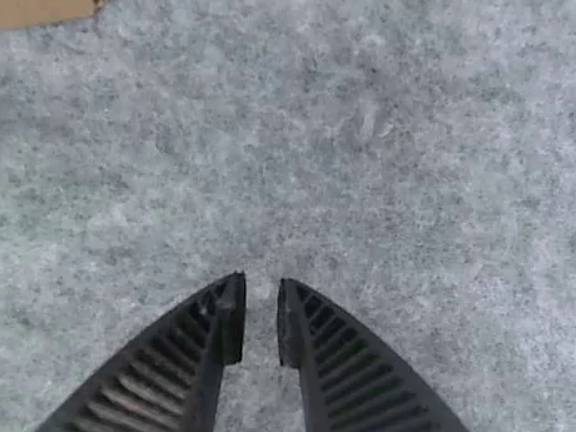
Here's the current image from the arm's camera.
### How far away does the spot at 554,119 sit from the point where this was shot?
21.3 cm

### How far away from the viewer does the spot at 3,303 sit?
19.1 cm

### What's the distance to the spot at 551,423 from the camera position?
20.6 cm

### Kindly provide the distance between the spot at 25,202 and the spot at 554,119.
19.4 cm

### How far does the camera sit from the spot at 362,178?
20.5 cm

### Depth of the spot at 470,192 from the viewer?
20.8 cm

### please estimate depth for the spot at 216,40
20.2 cm

